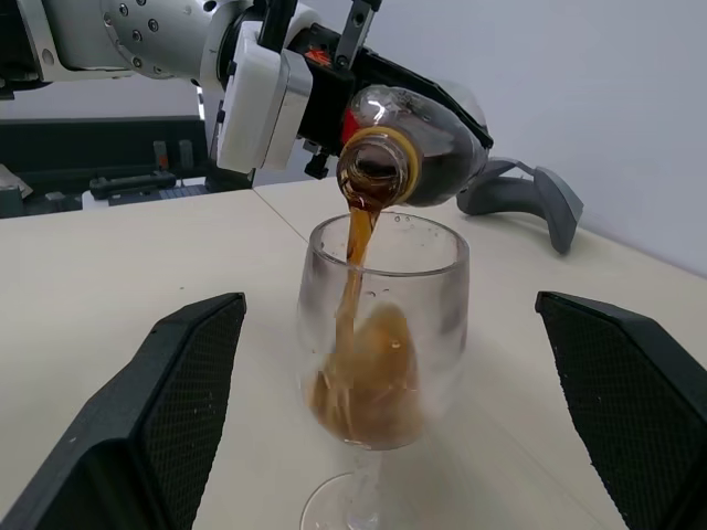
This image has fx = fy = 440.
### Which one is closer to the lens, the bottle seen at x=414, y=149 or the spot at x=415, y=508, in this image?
The bottle seen at x=414, y=149.

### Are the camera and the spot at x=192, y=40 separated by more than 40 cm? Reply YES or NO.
NO.

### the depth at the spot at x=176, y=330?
Approx. 7.4 cm.

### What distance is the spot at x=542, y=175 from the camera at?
Approx. 59.3 cm.

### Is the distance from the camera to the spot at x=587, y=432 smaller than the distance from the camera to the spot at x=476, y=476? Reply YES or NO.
YES.

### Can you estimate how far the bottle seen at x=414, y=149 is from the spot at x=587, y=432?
Approx. 11.4 cm.

